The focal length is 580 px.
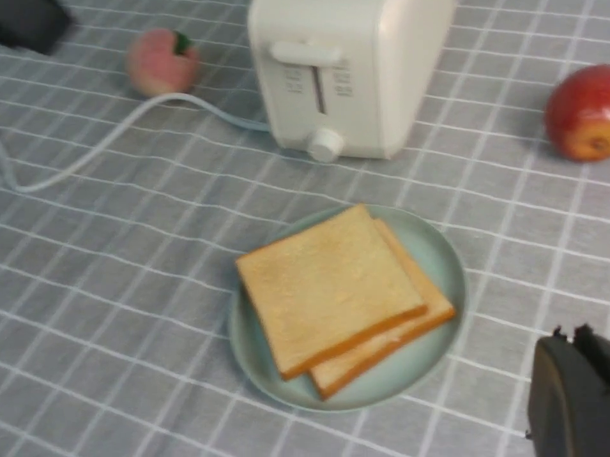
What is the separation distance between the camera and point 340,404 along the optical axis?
15.93 inches

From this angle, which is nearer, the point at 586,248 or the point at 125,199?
the point at 586,248

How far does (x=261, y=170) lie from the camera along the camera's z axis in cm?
57.6

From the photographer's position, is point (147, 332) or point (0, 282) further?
point (0, 282)

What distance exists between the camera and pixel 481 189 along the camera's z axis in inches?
19.83

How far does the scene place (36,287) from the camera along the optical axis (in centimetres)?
54.5

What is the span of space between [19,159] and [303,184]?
0.34m

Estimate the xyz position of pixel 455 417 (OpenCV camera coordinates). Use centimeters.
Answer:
(10.3, 12.9, 38.8)

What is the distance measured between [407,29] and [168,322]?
30.4 centimetres

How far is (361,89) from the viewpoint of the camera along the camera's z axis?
46.3cm

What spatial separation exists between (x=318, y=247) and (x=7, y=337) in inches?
11.16

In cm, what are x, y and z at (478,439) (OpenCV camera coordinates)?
(11.4, 14.0, 37.5)

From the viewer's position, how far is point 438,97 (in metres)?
0.59

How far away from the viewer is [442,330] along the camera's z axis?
1.398 ft

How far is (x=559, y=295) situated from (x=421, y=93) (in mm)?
225

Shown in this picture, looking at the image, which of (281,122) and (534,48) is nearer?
(281,122)

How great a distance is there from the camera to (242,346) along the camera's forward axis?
44.0 centimetres

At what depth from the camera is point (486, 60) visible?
0.61 meters

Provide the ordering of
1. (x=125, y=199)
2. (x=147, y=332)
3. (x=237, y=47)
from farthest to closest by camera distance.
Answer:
(x=237, y=47) → (x=125, y=199) → (x=147, y=332)

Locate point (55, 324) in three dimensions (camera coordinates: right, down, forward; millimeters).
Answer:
(-213, 83, 514)

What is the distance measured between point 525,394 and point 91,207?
44.2 centimetres

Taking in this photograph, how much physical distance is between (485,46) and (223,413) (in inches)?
18.25

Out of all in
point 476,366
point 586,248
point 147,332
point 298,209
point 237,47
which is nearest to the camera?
point 476,366
